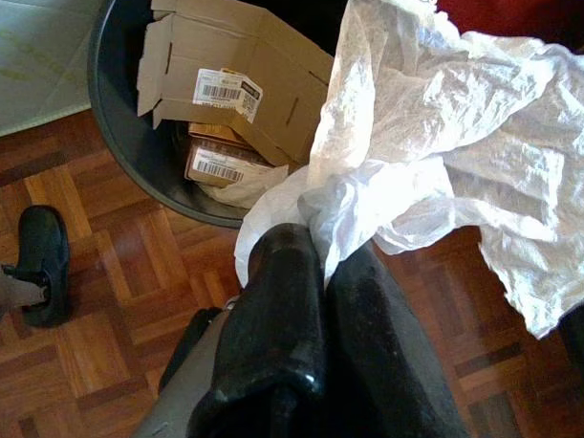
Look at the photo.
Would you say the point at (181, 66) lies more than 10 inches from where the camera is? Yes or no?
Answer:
yes
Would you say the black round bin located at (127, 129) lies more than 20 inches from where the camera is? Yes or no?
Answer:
no
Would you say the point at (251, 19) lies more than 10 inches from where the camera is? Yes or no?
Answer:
yes
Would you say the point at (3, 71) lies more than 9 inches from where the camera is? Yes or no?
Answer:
yes
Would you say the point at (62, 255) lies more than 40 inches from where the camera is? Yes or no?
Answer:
no
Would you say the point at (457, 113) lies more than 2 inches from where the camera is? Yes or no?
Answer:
yes
